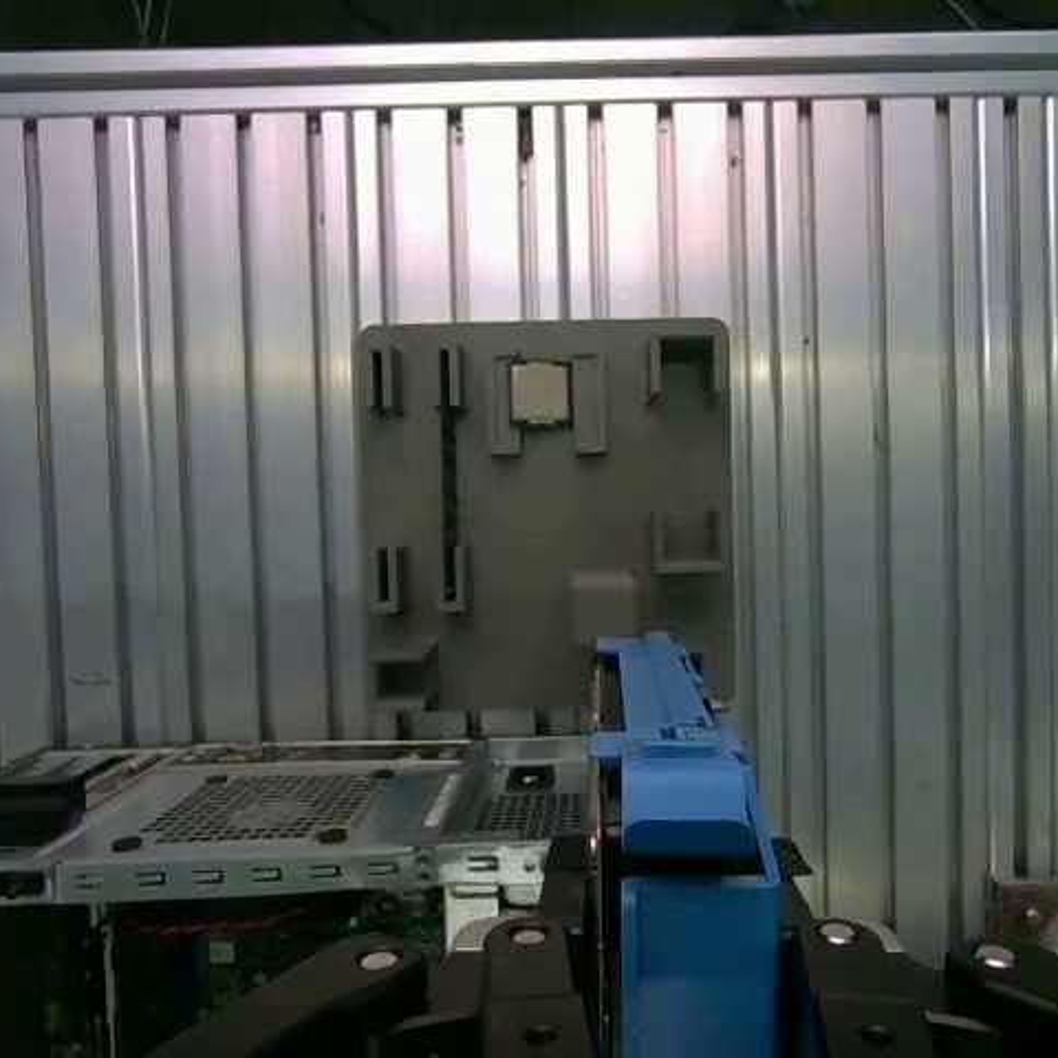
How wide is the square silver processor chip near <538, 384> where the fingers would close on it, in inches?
1.3 inches

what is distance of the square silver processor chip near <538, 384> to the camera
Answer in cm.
48.0 centimetres

